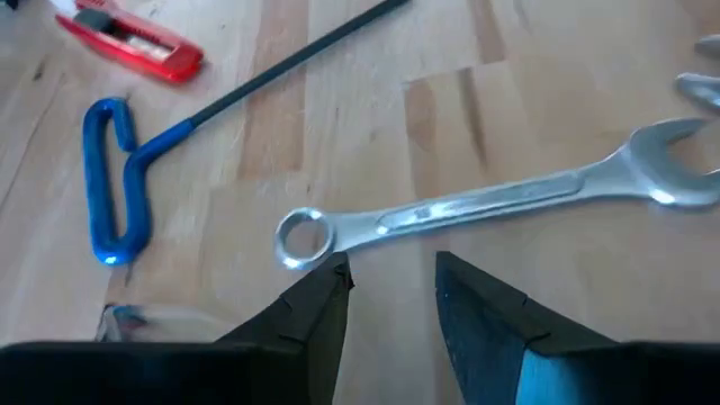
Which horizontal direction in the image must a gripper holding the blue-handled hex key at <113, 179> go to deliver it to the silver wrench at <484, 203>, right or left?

right

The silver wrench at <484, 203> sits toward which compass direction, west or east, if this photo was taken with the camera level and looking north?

east

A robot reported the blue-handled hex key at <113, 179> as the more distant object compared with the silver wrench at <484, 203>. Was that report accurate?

yes

